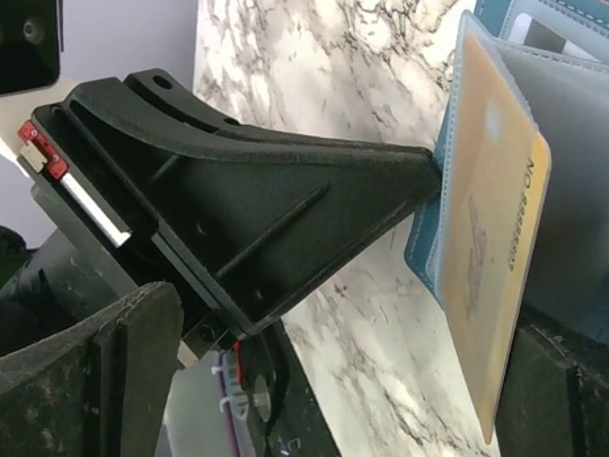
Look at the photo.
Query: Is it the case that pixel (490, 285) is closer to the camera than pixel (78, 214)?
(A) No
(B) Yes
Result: (B) Yes
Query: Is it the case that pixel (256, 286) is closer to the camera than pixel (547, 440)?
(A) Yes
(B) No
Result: (B) No
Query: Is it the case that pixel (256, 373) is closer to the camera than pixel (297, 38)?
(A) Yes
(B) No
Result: (B) No
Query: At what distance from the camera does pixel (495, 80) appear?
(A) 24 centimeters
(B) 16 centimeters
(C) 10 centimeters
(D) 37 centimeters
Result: (C) 10 centimeters
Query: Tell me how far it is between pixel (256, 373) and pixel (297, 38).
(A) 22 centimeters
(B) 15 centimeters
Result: (A) 22 centimeters
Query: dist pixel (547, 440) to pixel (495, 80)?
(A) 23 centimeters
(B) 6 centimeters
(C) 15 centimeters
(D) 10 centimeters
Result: (B) 6 centimeters
